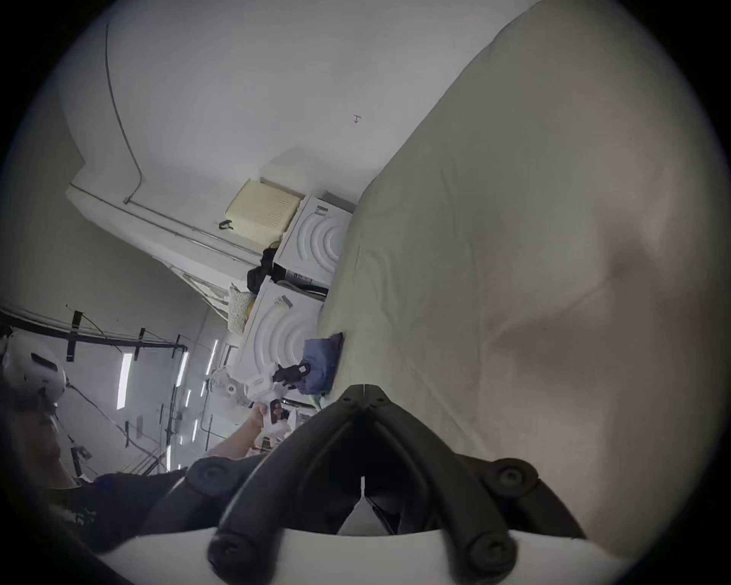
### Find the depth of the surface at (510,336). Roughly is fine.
15 centimeters

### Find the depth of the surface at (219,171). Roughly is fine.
134 centimeters

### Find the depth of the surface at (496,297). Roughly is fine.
17 centimeters

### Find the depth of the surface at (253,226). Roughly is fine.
129 centimeters

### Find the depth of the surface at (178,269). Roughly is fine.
210 centimeters

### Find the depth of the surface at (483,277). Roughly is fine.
20 centimeters

